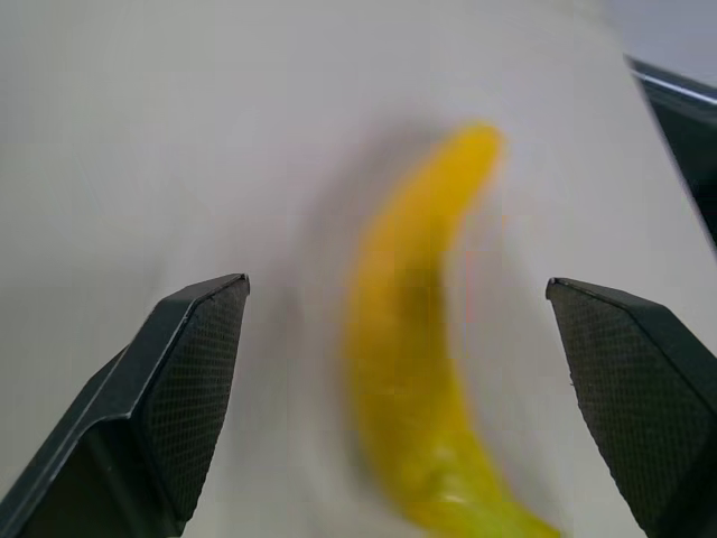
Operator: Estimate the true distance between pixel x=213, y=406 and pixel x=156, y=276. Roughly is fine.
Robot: 63 mm.
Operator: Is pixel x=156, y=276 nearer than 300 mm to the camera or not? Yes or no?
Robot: Yes.
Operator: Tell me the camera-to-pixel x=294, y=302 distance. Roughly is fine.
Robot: 133 mm.
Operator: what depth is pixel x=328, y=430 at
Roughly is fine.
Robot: 119 mm.
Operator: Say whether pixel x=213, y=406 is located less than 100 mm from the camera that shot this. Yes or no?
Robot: Yes.
